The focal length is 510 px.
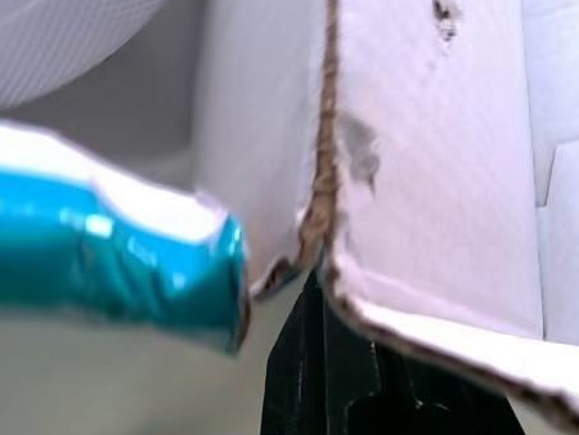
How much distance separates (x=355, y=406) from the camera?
0.059 metres

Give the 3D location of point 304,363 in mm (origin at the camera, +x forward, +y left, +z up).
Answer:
(62, -2, -18)

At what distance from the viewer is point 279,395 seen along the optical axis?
6.1 centimetres

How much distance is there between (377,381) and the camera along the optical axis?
6.0 centimetres

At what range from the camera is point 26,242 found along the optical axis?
0.062m

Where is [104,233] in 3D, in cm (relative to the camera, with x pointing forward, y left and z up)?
(6.5, 2.3, -0.2)

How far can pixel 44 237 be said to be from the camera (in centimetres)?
6.2

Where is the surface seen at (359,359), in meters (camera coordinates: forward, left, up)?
(0.061, -0.009, -0.018)

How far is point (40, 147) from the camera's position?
0.071 metres

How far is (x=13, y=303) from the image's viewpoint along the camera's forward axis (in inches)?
3.05

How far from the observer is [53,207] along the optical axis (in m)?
0.063

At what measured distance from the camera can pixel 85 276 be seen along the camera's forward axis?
7.4 cm

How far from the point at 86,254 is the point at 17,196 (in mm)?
11
